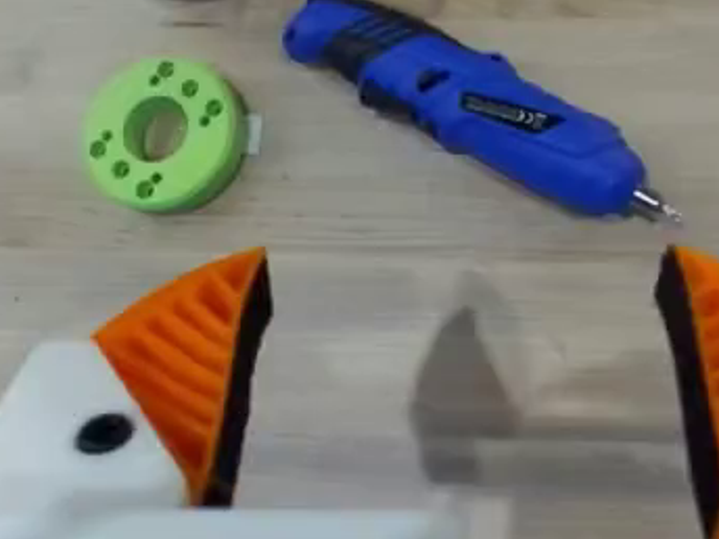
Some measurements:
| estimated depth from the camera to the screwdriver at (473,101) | 362 mm |
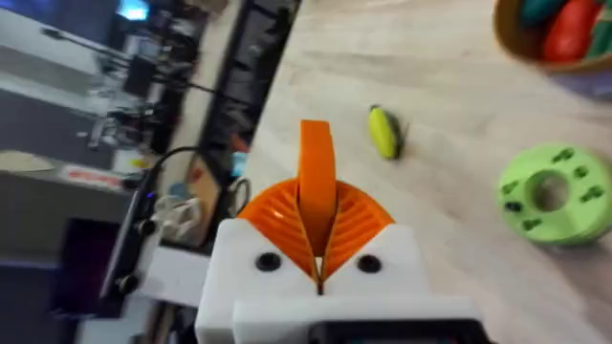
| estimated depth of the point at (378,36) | 607 mm |
